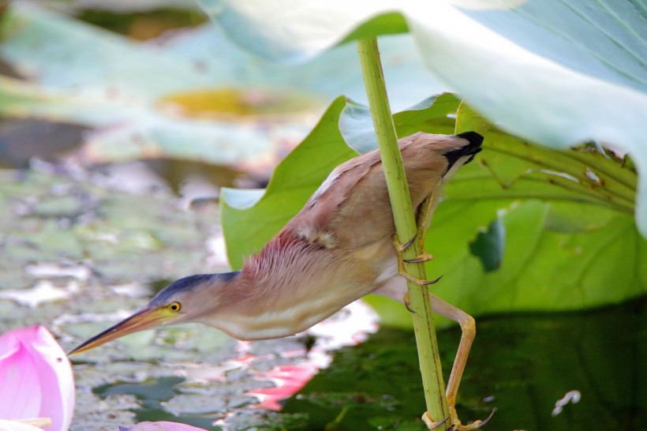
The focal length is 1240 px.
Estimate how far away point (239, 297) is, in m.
0.706
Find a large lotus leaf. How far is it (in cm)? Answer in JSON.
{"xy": [481, 215], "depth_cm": 94.7}
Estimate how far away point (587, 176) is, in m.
0.793
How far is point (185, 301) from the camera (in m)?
0.719
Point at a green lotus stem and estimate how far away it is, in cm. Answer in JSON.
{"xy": [405, 228], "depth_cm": 64.6}
